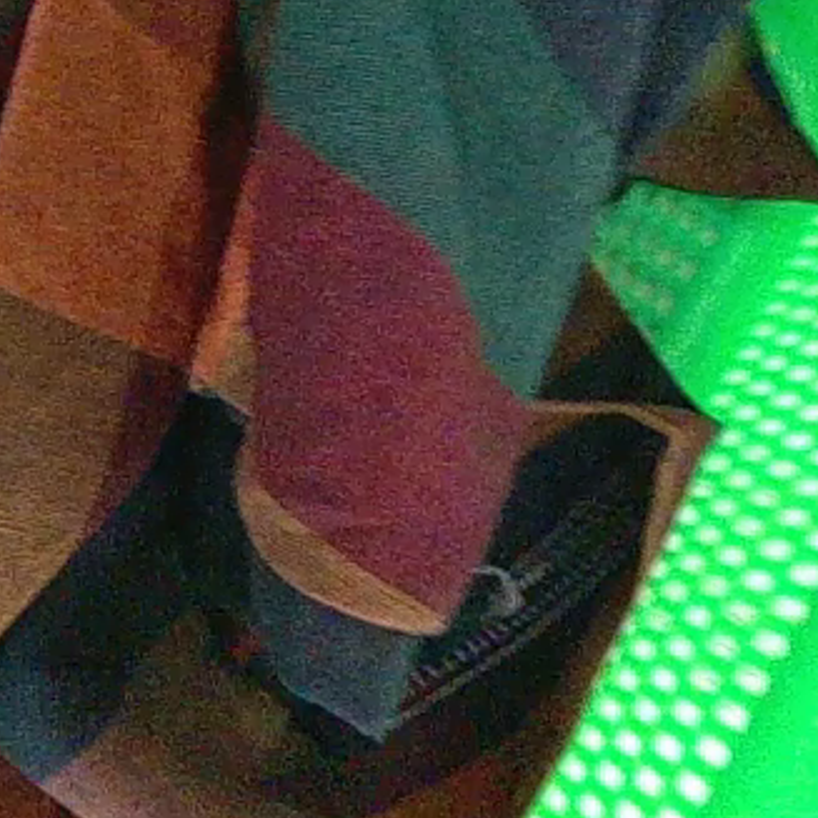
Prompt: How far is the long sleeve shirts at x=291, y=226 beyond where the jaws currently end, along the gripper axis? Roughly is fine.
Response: ~4 centimetres.

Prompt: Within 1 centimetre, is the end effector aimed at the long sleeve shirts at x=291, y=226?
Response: No.

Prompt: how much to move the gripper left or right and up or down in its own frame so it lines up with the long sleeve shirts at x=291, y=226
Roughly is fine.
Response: 1 centimetre left / 3 centimetres up.

